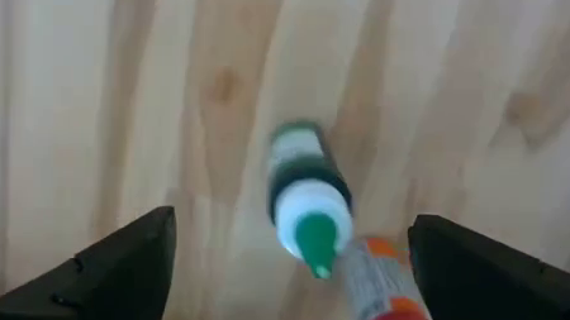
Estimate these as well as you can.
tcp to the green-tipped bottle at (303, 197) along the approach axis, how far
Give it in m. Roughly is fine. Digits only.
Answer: 0.04
